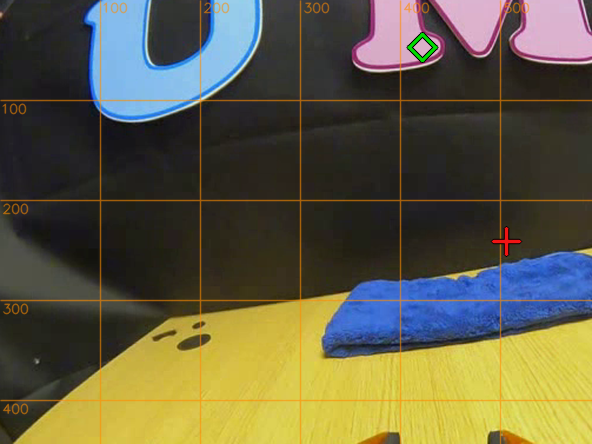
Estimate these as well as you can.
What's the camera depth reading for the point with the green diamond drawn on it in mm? 423 mm
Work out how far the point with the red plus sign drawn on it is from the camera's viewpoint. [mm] 475 mm
